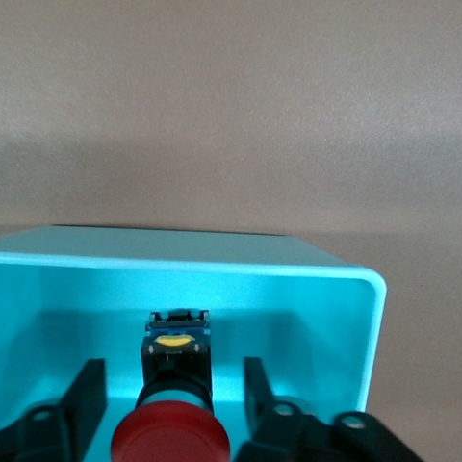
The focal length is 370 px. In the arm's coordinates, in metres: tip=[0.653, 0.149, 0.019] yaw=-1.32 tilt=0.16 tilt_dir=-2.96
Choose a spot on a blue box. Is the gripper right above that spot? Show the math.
Blue box: pixel (14, 308)
Going straight down, the gripper lands at: (179, 340)
Gap right in the image ≈ -0.072 m
Gap up in the image ≈ 0.029 m
Image right, in the arm's axes = (cos(yaw), sin(yaw)) = (cos(-1.32), sin(-1.32)) = (0.248, -0.969)
Image up, in the arm's axes = (-sin(yaw), cos(yaw)) = (0.969, 0.248)
Move = gap right × image right + gap up × image up = -0.072 × (0.248, -0.969) + 0.029 × (0.969, 0.248) = (0.010, 0.077) m
Target = tip + move = (0.653, 0.149) + (0.010, 0.077) = (0.663, 0.226) m
Length of the move = √(0.010² + 0.077²) = 0.078 m
Lined up (within 0.02 m)? 0.078 ≥ 0.02, so no
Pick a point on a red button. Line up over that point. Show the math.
Red button: pixel (164, 430)
Going straight down, the gripper lands at: (179, 340)
Gap right in the image ≈ 0.001 m
Gap up in the image ≈ 0.014 m (as if seen from straight overhead; perspective puts the point's pixel below the landing spot)
Image right, in the arm's axes = (cos(yaw), sin(yaw)) = (cos(-1.32), sin(-1.32)) = (0.248, -0.969)
Image up, in the arm's axes = (-sin(yaw), cos(yaw)) = (0.969, 0.248)
Move = gap right × image right + gap up × image up = 0.001 × (0.248, -0.969) + 0.014 × (0.969, 0.248) = (0.014, 0.003) m
Target = tip + move = (0.653, 0.149) + (0.014, 0.003) = (0.667, 0.152) m
Length of the move = √(0.014² + 0.003²) = 0.014 m
Lined up to begin with (within 0.02 m)? 0.014 < 0.02, so yes
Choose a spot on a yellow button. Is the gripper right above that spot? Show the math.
Yellow button: pixel (168, 341)
Going straight down, the gripper lands at: (179, 340)
Gap right in the image ≈ -0.002 m
Gap up in the image ≈ 0.021 m
Image right, in the arm's axes = (cos(yaw), sin(yaw)) = (cos(-1.32), sin(-1.32)) = (0.248, -0.969)
Image up, in the arm's axes = (-sin(yaw), cos(yaw)) = (0.969, 0.248)
Move = gap right × image right + gap up × image up = -0.002 × (0.248, -0.969) + 0.021 × (0.969, 0.248) = (0.020, 0.007) m
Target = tip + move = (0.653, 0.149) + (0.020, 0.007) = (0.673, 0.156) m
Length of the move = √(0.020² + 0.007²) = 0.021 m
Lined up (within 0.02 m)? 0.021 ≥ 0.02, so no
